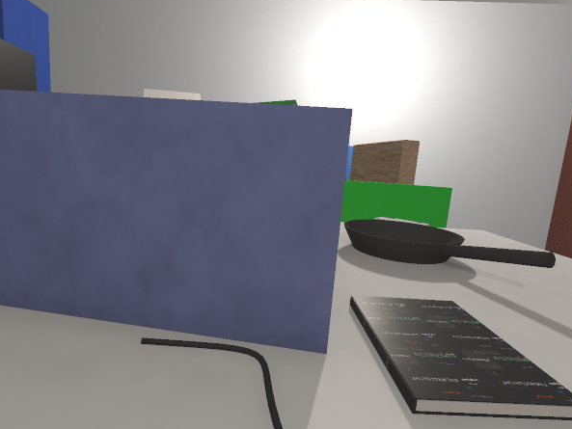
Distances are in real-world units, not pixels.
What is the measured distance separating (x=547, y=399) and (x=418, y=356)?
3.62 inches

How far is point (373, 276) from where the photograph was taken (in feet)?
1.867

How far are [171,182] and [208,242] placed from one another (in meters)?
0.065

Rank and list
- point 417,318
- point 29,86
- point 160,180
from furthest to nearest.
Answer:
point 29,86 > point 417,318 > point 160,180

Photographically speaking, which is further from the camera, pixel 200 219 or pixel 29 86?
pixel 29 86

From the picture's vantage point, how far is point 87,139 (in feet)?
1.068

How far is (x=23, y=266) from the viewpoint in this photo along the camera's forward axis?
0.355m

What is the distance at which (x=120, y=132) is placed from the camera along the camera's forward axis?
32.1cm

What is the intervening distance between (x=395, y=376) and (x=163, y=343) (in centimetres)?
20.3

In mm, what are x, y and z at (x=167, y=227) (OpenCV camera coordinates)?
(-112, 12, 328)

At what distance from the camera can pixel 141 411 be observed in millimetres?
235

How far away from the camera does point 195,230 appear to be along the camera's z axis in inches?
12.81

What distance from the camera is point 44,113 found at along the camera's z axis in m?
0.327

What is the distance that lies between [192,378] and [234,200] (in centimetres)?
15.0

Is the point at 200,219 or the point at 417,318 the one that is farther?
the point at 417,318

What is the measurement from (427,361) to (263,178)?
212 mm

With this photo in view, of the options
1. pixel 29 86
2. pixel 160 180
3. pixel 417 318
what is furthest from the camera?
pixel 29 86

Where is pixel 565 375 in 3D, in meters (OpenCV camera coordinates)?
(0.254, 0.147, 0.327)

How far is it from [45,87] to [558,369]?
8.272 ft

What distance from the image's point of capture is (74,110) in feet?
1.060

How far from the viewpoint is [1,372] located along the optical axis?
0.261m

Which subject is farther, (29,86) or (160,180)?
(29,86)

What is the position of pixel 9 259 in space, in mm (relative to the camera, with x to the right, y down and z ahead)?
(-285, 47, 356)
